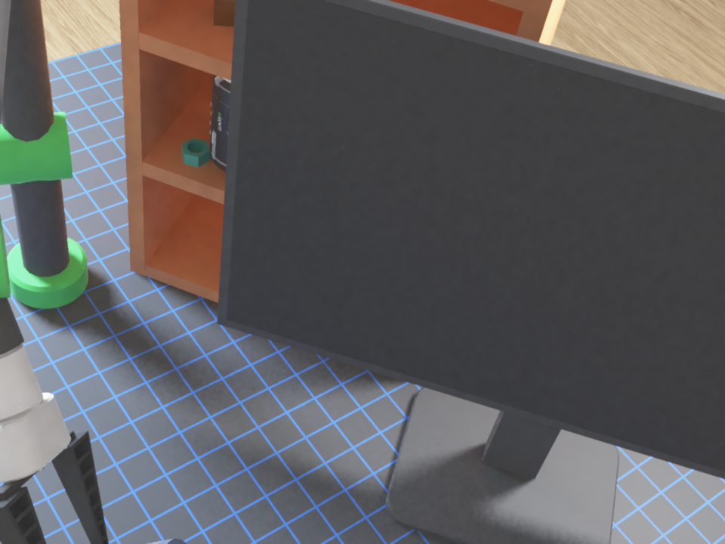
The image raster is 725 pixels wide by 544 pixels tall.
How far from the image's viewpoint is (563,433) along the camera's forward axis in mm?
1048

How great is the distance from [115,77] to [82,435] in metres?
0.703

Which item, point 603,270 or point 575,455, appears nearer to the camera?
point 603,270

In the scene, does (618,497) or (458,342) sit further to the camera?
(618,497)

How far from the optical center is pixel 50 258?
40.81 inches

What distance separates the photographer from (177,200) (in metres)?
1.136

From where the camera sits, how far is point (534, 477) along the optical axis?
3.299 ft

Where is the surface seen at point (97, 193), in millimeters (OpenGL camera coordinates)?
(-315, 94, -1194)

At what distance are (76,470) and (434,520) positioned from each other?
1.196 ft

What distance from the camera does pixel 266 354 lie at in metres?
1.073

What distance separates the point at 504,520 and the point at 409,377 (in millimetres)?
175

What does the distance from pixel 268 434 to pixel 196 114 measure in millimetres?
340

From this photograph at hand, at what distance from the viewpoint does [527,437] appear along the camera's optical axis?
37.84 inches

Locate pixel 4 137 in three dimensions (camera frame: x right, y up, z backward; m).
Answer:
(-0.327, 0.122, -0.918)

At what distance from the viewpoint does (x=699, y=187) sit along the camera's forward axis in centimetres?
69.4

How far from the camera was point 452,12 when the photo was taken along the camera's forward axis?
97.2 cm

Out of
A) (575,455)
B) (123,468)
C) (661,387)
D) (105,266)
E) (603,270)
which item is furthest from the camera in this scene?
(105,266)
